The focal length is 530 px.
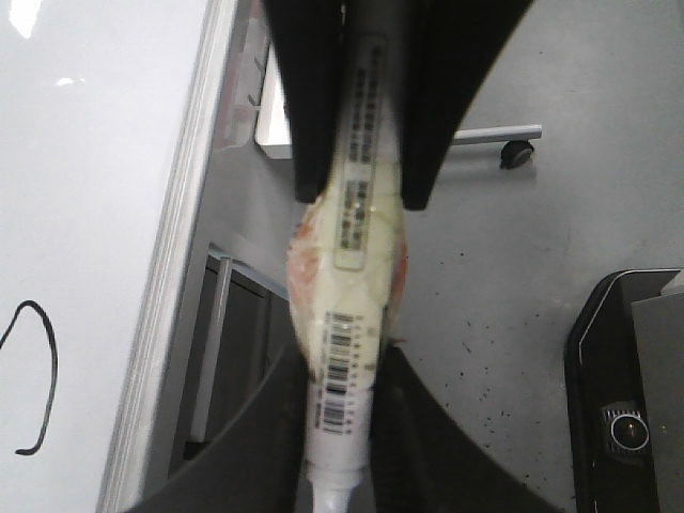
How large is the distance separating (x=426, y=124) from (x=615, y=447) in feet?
2.669

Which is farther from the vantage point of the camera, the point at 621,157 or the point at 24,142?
the point at 621,157

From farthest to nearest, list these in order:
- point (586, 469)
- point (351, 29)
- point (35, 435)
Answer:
1. point (586, 469)
2. point (35, 435)
3. point (351, 29)

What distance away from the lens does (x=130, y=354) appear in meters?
0.267

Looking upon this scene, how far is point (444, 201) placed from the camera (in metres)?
1.141

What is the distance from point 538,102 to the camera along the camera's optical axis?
45.77 inches

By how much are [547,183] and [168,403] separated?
3.207 feet

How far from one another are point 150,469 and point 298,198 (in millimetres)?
216

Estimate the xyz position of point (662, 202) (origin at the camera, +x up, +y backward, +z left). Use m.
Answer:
(0.062, -1.011, -0.606)

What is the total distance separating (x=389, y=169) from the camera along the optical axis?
0.323 feet

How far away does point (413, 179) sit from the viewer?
0.101 metres

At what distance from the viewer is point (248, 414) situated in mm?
83

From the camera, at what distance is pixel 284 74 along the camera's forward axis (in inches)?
3.44

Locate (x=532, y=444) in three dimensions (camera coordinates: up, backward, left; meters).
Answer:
(-0.363, -0.924, -0.330)

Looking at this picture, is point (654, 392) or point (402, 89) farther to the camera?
point (654, 392)

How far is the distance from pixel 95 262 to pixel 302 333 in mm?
198

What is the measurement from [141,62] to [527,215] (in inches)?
36.19

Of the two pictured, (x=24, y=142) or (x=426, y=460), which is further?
(x=24, y=142)

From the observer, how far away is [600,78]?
1.143m

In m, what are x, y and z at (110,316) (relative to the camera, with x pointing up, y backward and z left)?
(-0.041, -0.265, 0.116)

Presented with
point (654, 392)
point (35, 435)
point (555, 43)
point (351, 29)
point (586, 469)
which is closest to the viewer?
point (351, 29)

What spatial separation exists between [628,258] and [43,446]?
1.008 m

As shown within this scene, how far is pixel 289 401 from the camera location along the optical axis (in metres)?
0.087
